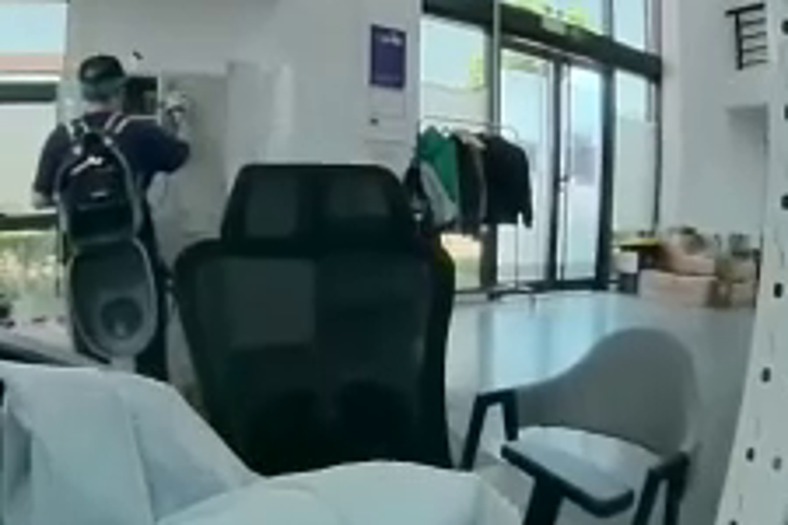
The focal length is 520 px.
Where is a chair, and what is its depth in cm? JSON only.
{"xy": [327, 330], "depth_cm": 93.0}
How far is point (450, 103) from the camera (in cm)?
419.3
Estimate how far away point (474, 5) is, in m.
4.14
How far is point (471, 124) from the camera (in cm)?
432.7
